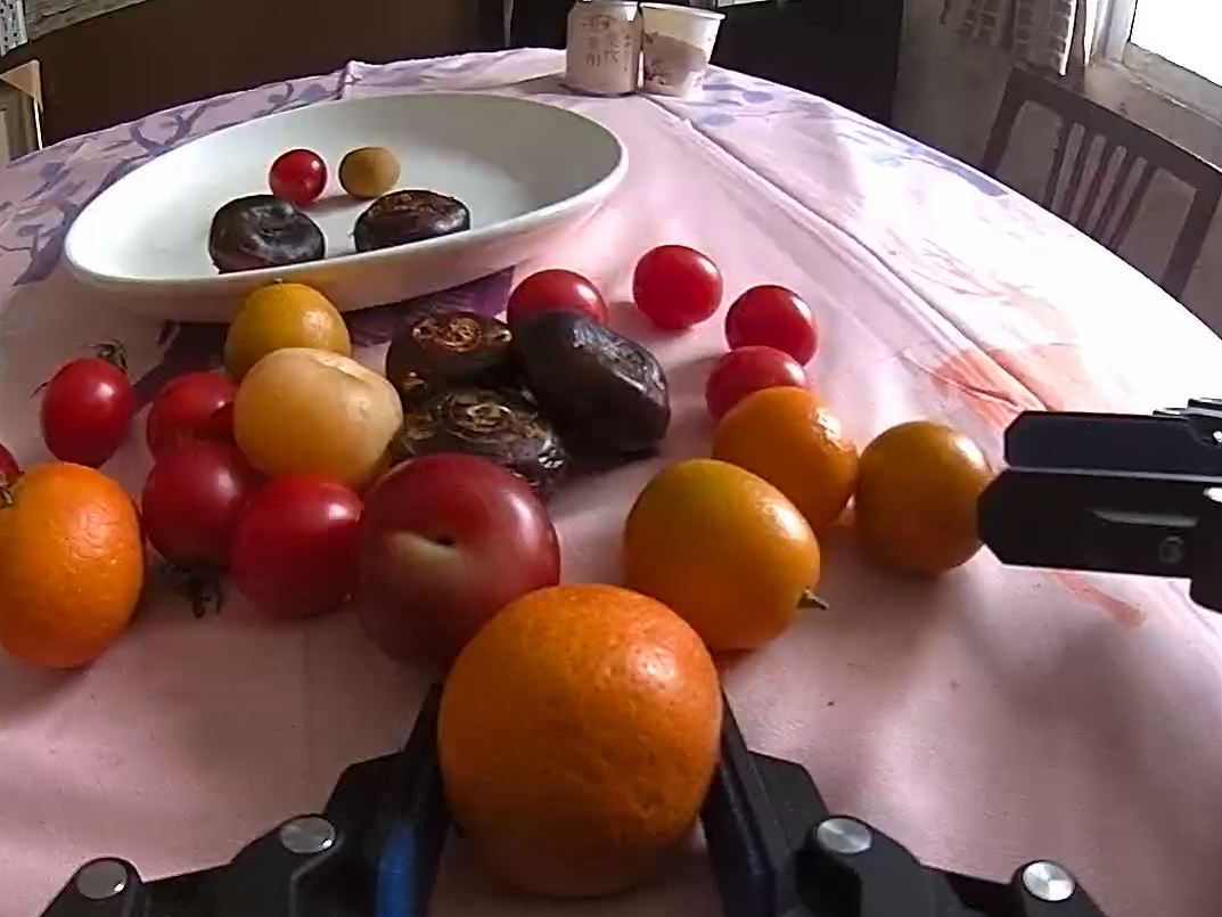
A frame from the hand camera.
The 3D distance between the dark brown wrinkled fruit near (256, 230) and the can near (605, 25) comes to 44.3 centimeters.
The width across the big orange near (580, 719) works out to 3.9 centimeters.
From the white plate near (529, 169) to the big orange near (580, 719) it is 31.2 centimeters.
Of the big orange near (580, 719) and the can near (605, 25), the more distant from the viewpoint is the can.
